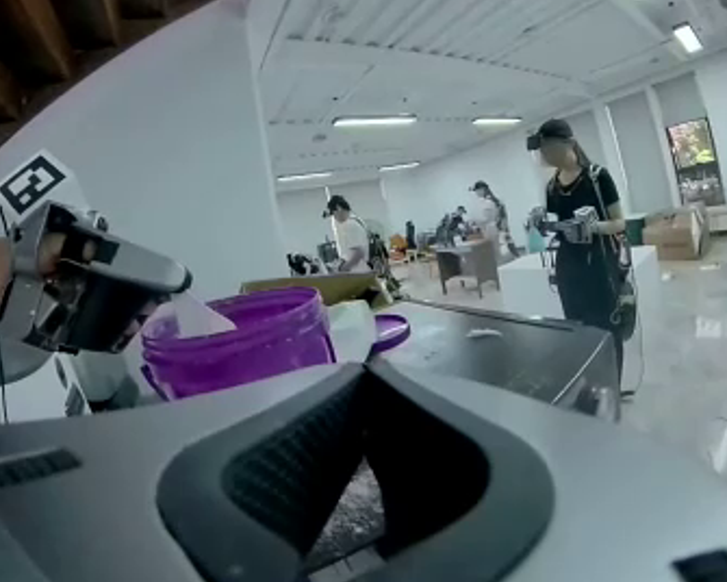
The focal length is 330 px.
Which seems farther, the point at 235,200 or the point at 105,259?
the point at 235,200

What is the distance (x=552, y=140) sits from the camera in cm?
130.3

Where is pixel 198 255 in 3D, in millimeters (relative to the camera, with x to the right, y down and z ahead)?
(-792, -145, 1490)

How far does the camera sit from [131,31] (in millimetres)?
1038

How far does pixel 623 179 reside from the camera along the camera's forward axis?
3870 mm

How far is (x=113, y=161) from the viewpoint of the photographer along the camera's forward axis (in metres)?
1.209

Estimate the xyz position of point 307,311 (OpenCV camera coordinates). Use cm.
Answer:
(-4.6, 1.7, 27.0)

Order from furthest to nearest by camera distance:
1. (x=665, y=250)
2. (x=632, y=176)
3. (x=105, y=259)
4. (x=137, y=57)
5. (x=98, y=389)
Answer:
(x=632, y=176), (x=665, y=250), (x=137, y=57), (x=98, y=389), (x=105, y=259)

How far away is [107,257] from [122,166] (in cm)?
145.1

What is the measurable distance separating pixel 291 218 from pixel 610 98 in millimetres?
5005

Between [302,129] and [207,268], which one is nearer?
[207,268]

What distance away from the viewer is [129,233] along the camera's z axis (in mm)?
1304

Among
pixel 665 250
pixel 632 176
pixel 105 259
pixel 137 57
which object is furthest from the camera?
pixel 632 176

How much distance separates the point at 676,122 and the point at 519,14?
317.6 centimetres

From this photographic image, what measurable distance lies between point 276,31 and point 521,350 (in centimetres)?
218.3

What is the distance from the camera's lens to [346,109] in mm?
3547

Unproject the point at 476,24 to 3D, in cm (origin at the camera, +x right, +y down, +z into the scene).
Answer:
(102.2, -230.8, 218.3)

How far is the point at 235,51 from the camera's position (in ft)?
4.618

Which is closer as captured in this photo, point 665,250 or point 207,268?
point 207,268

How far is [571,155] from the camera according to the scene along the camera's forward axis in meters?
1.333

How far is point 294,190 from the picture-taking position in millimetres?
4346

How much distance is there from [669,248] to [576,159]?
345.9 cm

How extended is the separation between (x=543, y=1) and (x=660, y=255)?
352.5cm
